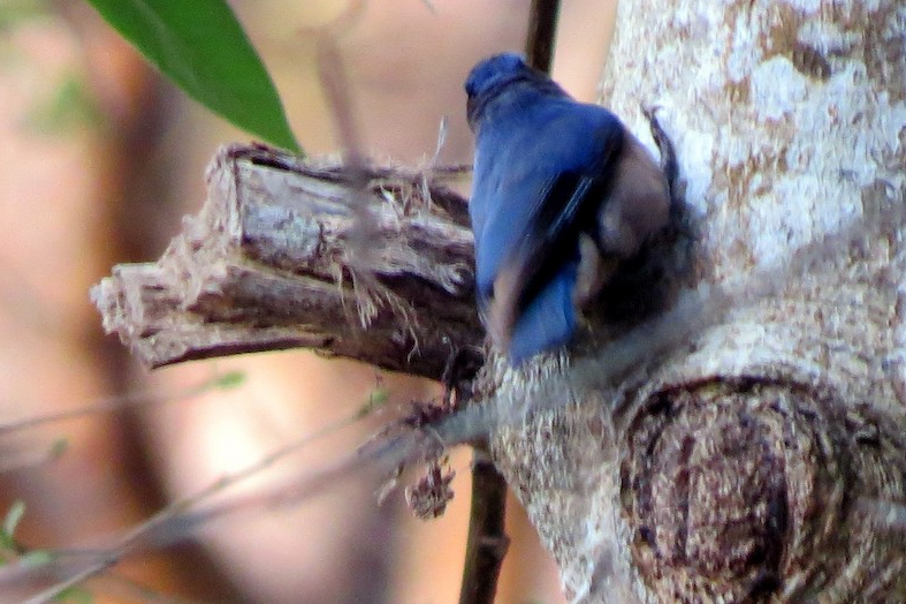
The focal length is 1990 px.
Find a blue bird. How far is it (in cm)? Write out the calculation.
Position in the image: (552, 203)
Endpoints: (543, 76), (555, 347)
Size in the image = sqrt((555 - 543)^2 + (347 - 76)^2) = 271 px
True size ≈ 10.5 cm
Depth = focal length * true size / size in the image = 1990 * 10.5 / 271 = 77.1 cm
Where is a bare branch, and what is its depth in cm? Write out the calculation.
Position in the image: (307, 272)
Endpoints: (92, 292), (470, 270)
Size in the image = sqrt((470 - 92)^2 + (292 - 270)^2) = 379 px
True size ≈ 15.1 cm
Depth = focal length * true size / size in the image = 1990 * 15.1 / 379 = 79.3 cm
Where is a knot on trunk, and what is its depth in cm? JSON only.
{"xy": [735, 500], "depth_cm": 67.7}
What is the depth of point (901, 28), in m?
0.727
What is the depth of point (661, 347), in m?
0.724
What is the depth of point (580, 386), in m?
0.744
